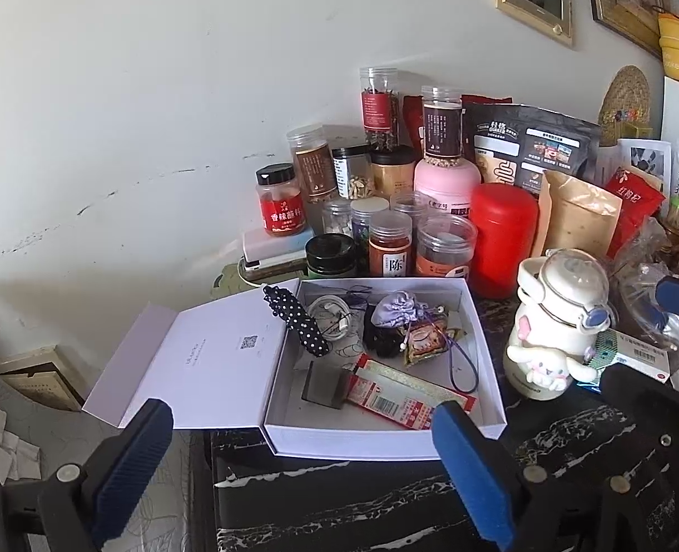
distance from camera to pixel x=273, y=546, in centimetres? Tell me briefly. -> 23.1 centimeters.
Which is the more distant of pixel x=217, y=368 and pixel x=515, y=292? Answer in a sentence. -> That would be pixel x=515, y=292.
i need the depth for pixel x=57, y=228
In centimetres, please. Answer in a sentence. -> Its depth is about 46.8 centimeters.
Compared with pixel x=382, y=413, is pixel x=570, y=260 closer to the camera? (Y/N) -> Y
100 centimeters: is pixel x=327, y=226 farther than that from the camera? (Y/N) -> N
how far is pixel x=570, y=260 from pixel x=217, y=368 in real life
In centimetres, please. Tell me briefly. -> About 39.6 centimeters.
